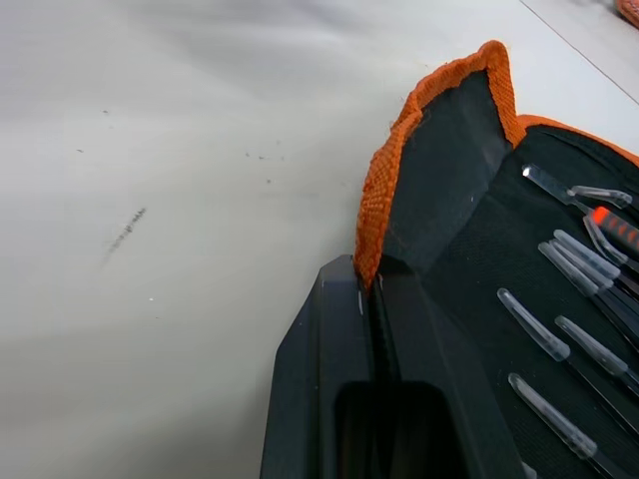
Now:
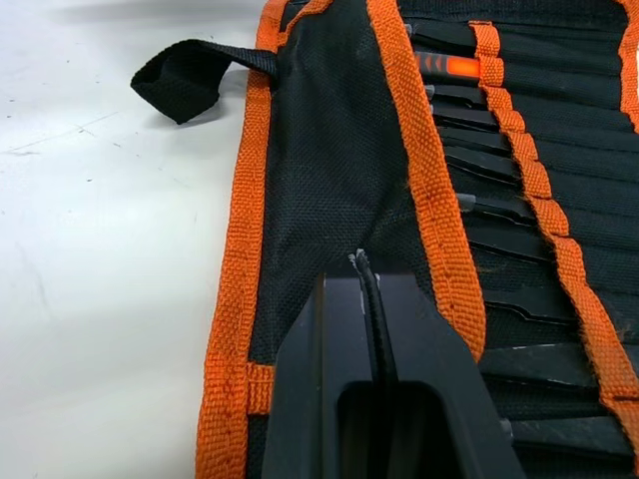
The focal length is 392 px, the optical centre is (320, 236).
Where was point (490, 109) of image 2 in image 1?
out of view
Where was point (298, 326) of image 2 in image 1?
on the gripper
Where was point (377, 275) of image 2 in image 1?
on the gripper
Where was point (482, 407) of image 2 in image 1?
on the gripper
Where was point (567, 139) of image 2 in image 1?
out of view
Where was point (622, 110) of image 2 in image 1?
out of view
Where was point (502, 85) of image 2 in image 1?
out of view
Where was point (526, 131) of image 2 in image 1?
out of view
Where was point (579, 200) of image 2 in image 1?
out of view
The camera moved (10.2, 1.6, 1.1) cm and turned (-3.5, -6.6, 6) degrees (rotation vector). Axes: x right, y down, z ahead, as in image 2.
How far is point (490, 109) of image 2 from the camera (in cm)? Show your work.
Same point in image 1: out of view, so can't triangulate
Depth by eye ≈ 14.1 cm
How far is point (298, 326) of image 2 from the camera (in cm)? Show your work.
Same point in image 1: it moves with the camera, so can't triangulate
Depth by eye ≈ 7.1 cm
